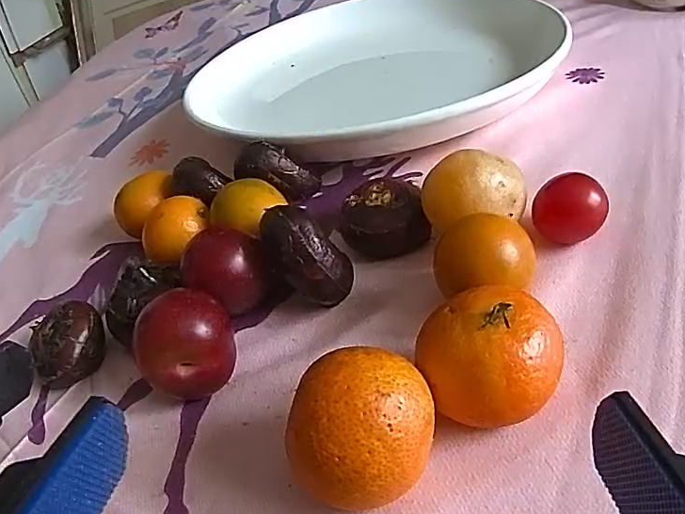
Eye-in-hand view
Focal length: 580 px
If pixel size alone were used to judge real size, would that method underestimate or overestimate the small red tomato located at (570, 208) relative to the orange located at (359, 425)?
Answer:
Underestimate
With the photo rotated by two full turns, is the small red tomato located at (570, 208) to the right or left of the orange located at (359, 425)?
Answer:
Right
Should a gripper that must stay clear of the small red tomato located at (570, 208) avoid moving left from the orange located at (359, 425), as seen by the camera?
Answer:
No
